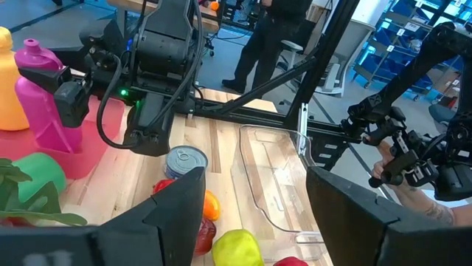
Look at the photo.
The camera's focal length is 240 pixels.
In the gripper's forward direction, the gap from the tips to the bottle at pixel (40, 96) measures 0.246 metres.
